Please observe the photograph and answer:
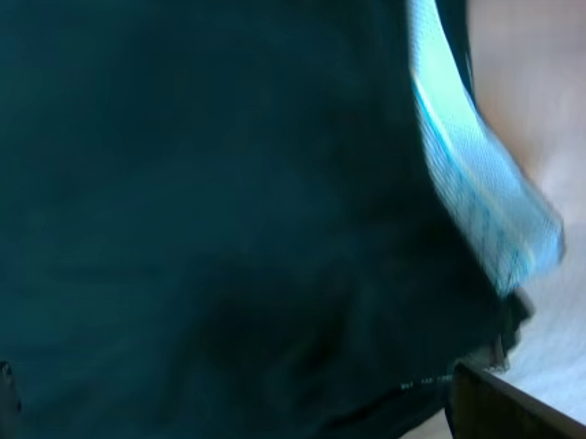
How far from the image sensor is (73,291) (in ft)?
0.687

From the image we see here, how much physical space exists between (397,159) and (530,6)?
13.6cm

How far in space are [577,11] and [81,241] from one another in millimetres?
330

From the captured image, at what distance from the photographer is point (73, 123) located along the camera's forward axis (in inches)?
8.37

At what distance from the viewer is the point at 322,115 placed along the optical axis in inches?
9.84

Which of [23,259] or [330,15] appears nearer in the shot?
[23,259]

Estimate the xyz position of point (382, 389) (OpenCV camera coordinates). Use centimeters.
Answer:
(4.9, 9.5, 25.4)

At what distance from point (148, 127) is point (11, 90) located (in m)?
0.069

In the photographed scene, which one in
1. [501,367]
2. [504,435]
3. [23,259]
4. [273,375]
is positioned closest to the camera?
[504,435]

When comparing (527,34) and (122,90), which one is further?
(527,34)

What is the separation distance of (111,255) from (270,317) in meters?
0.090

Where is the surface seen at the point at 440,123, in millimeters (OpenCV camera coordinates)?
(80, -53, 258)

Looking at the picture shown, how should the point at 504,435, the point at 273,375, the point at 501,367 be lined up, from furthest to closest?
1. the point at 501,367
2. the point at 273,375
3. the point at 504,435

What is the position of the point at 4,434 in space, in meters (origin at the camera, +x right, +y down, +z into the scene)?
(-0.059, 0.044, 0.083)

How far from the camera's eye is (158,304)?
8.71 inches

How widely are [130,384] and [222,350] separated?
0.050 metres

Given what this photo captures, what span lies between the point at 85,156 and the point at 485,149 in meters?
0.215

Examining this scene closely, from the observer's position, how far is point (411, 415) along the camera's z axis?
26.0 cm

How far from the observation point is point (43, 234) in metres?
0.206

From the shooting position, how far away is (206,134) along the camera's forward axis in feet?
0.762

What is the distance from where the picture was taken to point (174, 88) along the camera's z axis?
22.8cm

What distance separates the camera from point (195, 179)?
9.05 inches
